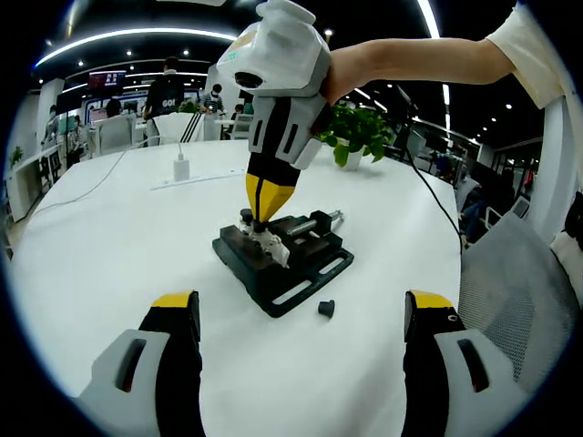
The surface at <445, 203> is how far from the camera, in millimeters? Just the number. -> 673
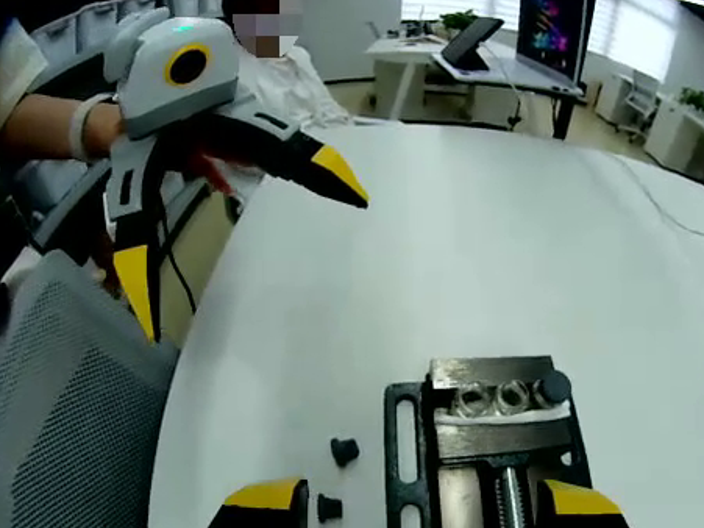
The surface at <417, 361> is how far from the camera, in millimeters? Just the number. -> 228
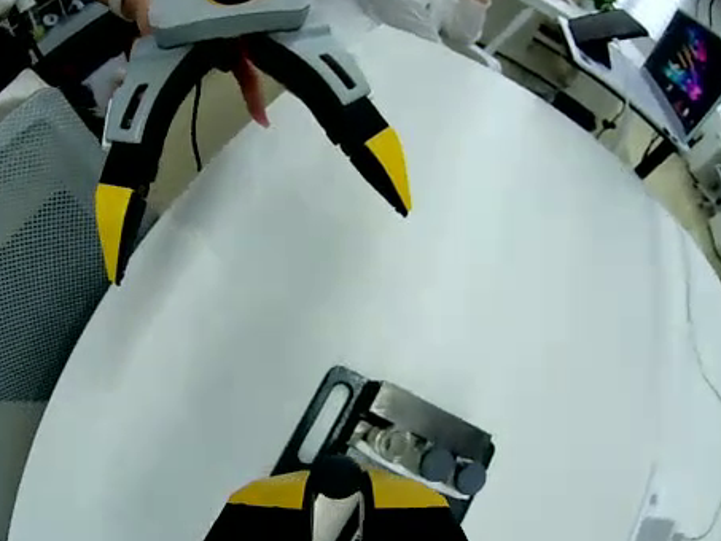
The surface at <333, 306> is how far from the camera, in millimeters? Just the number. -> 236
